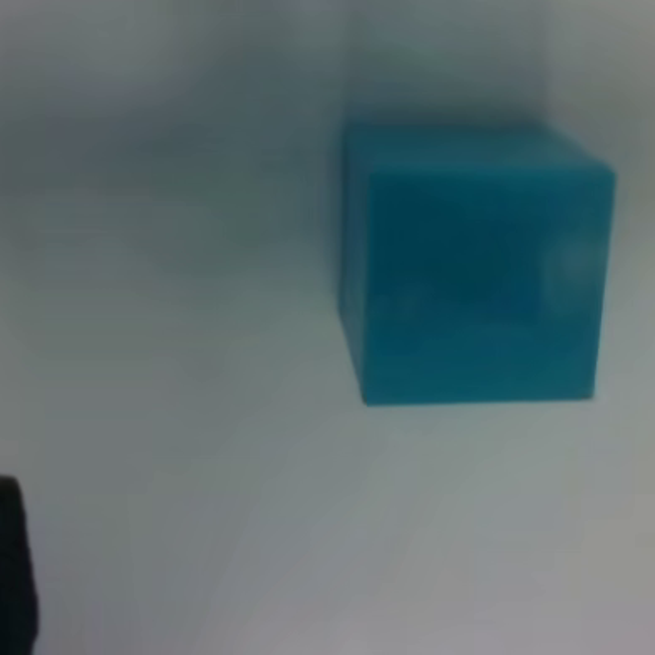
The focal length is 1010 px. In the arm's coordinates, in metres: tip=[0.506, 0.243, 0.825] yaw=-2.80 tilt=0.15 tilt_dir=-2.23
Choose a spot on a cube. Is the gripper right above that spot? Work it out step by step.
Cube: pixel (478, 262)
Going straight down, the gripper lands at: (363, 364)
Error right in the image ≈ 0.018 m
Error up in the image ≈ 0.016 m
Image right, in the arm's axes = (cos(yaw), sin(yaw)) = (cos(-2.80), sin(-2.80)) = (-0.942, -0.335)
Image up, in the arm's axes = (-sin(yaw), cos(yaw)) = (0.335, -0.942)
Move = error right × image right + error up × image up = 0.018 × (-0.942, -0.335) + 0.016 × (0.335, -0.942) = (-0.012, -0.021) m
Goal = tip + move = (0.506, 0.243) + (-0.012, -0.021) = (0.494, 0.222) m
Length of the move = √((-0.012)² + (-0.021)²) = 0.024 m
Lined up (within 0.02 m)? 0.024 ≥ 0.02, so no
